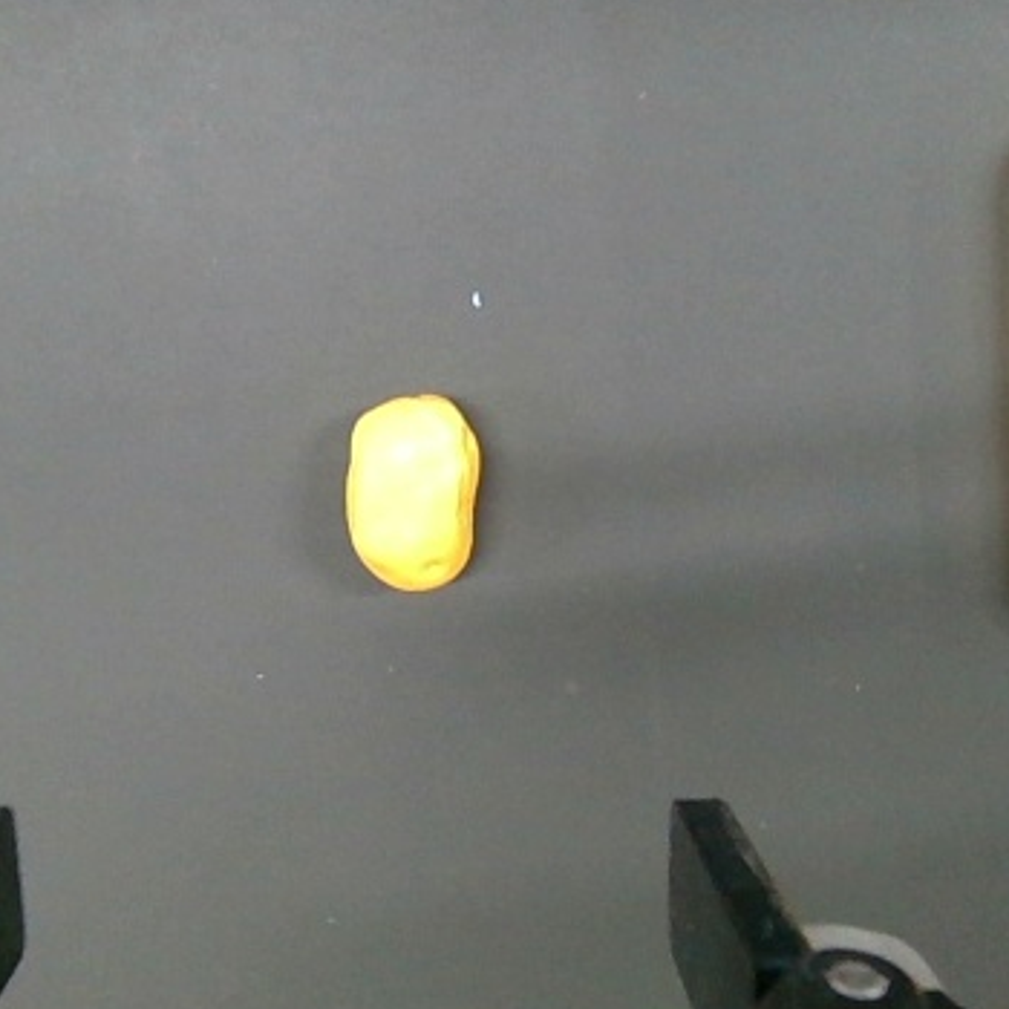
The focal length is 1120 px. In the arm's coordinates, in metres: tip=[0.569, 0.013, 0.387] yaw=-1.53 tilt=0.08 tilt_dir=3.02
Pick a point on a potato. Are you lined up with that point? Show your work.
Potato: at (410, 494)
Where the gripper would land: (405, 465)
Offset right in the image ~ 0.001 m
Offset up in the image ~ -0.013 m
Image right, in the arm's axes = (cos(yaw), sin(yaw)) = (cos(-1.53), sin(-1.53)) = (0.041, -0.999)
Image up, in the arm's axes = (-sin(yaw), cos(yaw)) = (0.999, 0.041)
Move = offset right * image right + offset up * image up = 0.001 * (0.041, -0.999) + (-0.013) * (0.999, 0.041) = (-0.013, -0.002) m
New position = tip + move = (0.569, 0.013) + (-0.013, -0.002) = (0.556, 0.011) m
Distance to move = sqrt((-0.013)**2 + (-0.002)**2) = 0.013 m
Lined up (within 0.02 m)? 0.013 < 0.02, so yes
